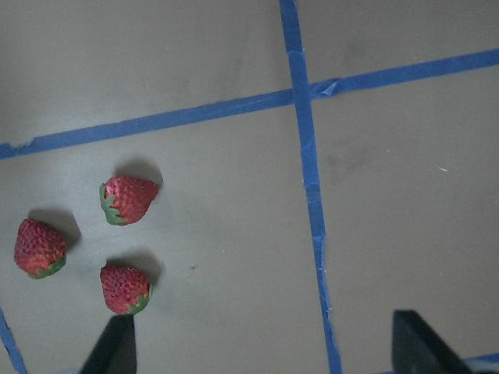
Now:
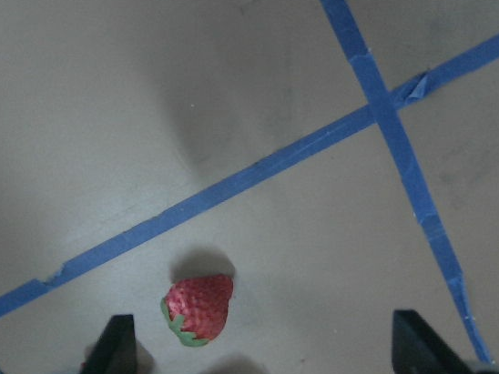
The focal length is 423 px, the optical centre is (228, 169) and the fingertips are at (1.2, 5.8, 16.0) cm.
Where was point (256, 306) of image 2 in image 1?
[170, 214]
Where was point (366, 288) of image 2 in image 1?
[254, 224]
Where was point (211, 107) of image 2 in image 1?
[180, 54]
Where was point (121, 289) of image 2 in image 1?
[72, 171]
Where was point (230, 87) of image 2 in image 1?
[199, 44]
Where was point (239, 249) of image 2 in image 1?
[169, 167]
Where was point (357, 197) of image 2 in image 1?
[266, 154]
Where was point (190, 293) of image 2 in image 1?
[124, 183]
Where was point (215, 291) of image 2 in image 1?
[143, 189]
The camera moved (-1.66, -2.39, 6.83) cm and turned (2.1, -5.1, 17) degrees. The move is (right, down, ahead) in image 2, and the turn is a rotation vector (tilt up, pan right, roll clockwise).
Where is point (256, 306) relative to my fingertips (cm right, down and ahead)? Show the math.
In image 1: (170, 214)
Lens distortion: small
Corrected for the turn = (170, 214) rotated by (-2.1, 5.1, -17) degrees = (225, 239)
Shift in y = 239 − 306 = -67 px
Pixels from centre = 239 − 169 = 70 px
Depth = (focal length × move down − pixels from centre × move ahead) ÷ shift = (423 × (-2.39) − 70 × 6.83) ÷ (-67) = (-1010.97 − 478.1) ÷ (-67) = -1489.07 ÷ (-67) = 22.2 cm
Right of the camera = (x − centre x) × depth ÷ focal length = (256 − 228) × 22.2 ÷ 423 = 1.5 cm
Down from the camera = (y − centre y) × depth ÷ focal length = (306 − 169) × 22.2 ÷ 423 = 7.2 cm
From the fingertips = (right, down, depth) − fingertips = (1.5, 7.2, 22.2) − (1.2, 5.8, 16.0) = (0.3, 1.4, 6.2) cm
Is that point where the fingertips would close? no
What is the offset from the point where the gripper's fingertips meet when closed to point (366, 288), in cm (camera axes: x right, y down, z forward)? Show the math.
In image 1: (254, 224)
Lens distortion: small
Corrected for the turn = (254, 224) rotated by (-2.1, 5.1, -17) degrees = (309, 225)
Shift in y = 225 − 288 = -63 px
Pixels from centre = 225 − 169 = 56 px
Depth = (focal length × move down − pixels from centre × move ahead) ÷ shift = (423 × (-2.39) − 56 × 6.83) ÷ (-63) = (-1010.97 − 382.48) ÷ (-63) = -1393.45 ÷ (-63) = 22.1 cm
Right of the camera = (x − centre x) × depth ÷ focal length = (366 − 228) × 22.1 ÷ 423 = 7.2 cm
Down from the camera = (y − centre y) × depth ÷ focal length = (288 − 169) × 22.1 ÷ 423 = 6.2 cm
From the fingertips = (right, down, depth) − fingertips = (7.2, 6.2, 22.1) − (1.2, 5.8, 16.0) = (6.0, 0.4, 6.1) cm
Is that point where the fingertips would close? no
